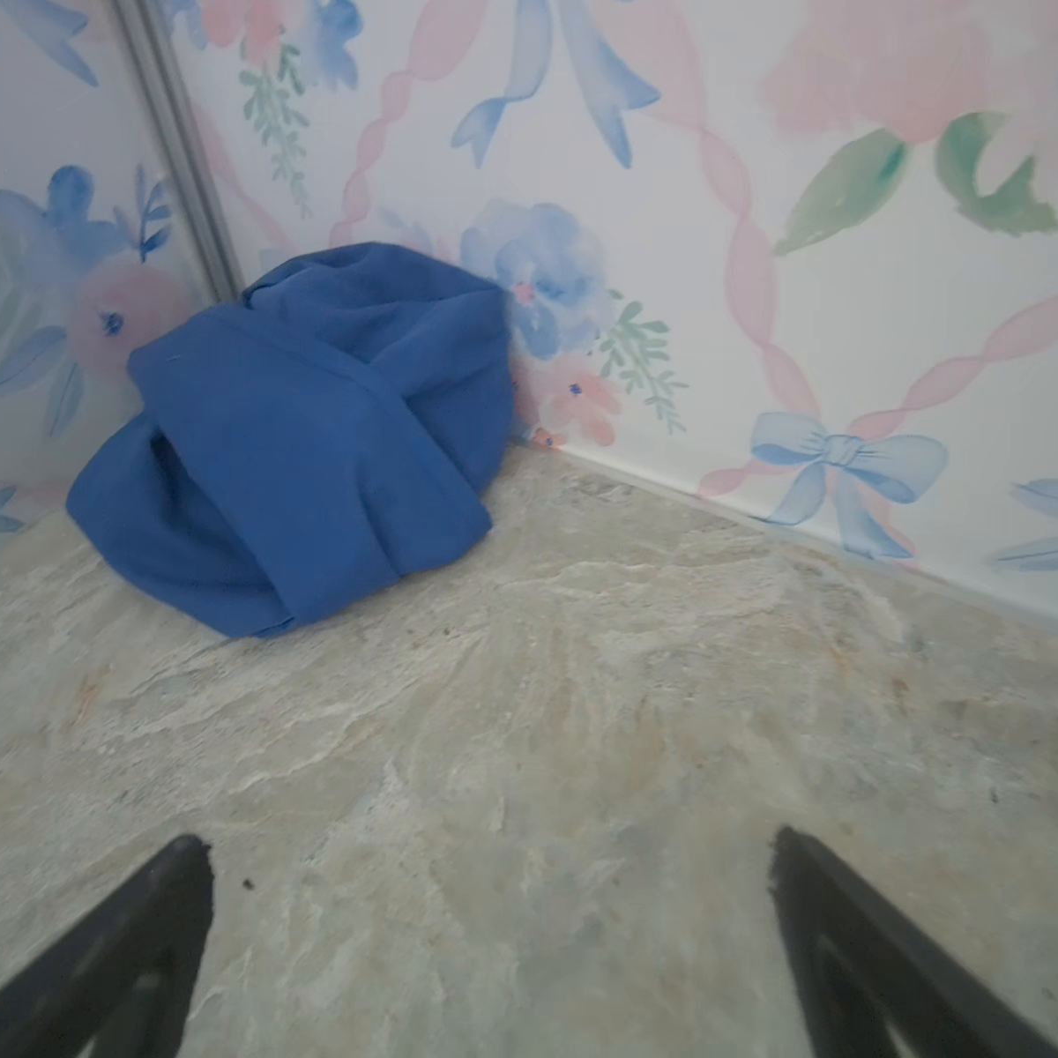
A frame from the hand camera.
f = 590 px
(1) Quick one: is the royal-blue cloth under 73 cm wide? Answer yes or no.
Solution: yes
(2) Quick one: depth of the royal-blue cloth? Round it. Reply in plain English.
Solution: In camera coordinates, the royal-blue cloth has a depth of 46 cm.
